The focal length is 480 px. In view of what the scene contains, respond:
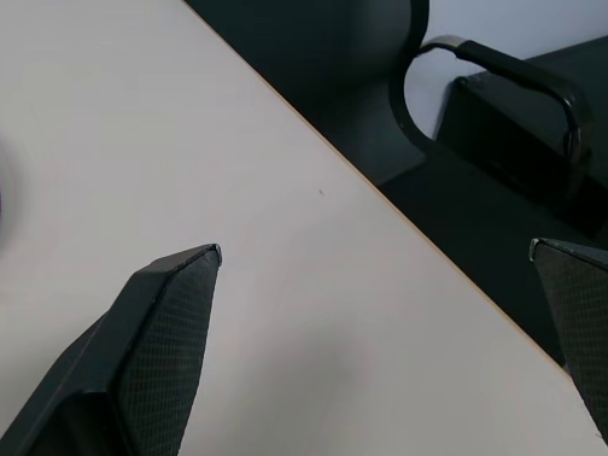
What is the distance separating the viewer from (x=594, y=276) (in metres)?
0.080

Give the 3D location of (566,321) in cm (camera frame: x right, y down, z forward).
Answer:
(5.0, 1.8, 8.9)

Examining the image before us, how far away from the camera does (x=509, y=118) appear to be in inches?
32.46

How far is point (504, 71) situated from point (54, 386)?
2.760 ft

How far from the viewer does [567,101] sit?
714 mm

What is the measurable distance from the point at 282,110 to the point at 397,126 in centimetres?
54.7

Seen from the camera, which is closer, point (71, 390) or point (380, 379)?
point (71, 390)

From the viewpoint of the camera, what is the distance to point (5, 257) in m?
0.220

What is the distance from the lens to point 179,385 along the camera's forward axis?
81 mm

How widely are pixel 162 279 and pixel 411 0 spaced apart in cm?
84.2

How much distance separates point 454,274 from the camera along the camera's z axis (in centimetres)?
22.5

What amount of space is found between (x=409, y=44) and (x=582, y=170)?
1.193 feet

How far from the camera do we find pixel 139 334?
0.068 m

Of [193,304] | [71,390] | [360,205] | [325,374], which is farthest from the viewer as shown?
[360,205]

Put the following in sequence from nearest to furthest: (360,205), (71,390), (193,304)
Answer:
(71,390), (193,304), (360,205)

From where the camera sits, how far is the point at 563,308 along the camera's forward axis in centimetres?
9.0

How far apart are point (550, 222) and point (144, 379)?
2.442 ft

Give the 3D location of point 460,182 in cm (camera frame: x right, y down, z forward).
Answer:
(25.2, -7.3, 75.8)

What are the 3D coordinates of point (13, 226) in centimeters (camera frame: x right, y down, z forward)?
(-13.9, -0.1, 23.3)

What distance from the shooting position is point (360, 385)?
18.0 cm

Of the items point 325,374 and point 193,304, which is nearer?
point 193,304
